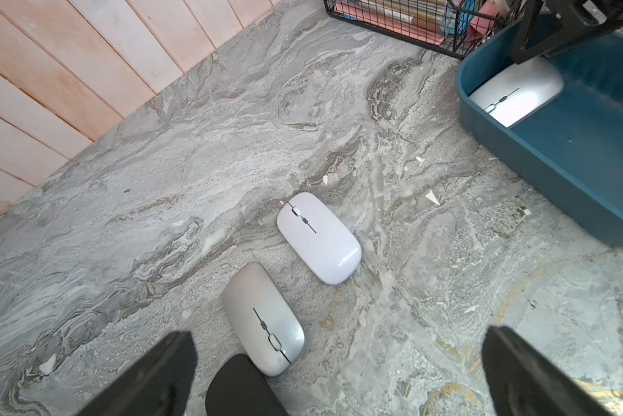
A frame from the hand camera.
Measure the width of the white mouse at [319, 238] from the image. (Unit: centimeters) 5.8 centimeters
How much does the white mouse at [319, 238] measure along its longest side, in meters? 0.107 meters
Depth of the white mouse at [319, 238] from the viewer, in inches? 13.0 inches
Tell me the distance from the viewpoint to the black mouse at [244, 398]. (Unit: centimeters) 28.2 centimeters
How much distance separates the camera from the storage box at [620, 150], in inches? 12.6 inches
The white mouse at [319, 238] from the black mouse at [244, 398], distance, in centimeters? 14.9 centimeters
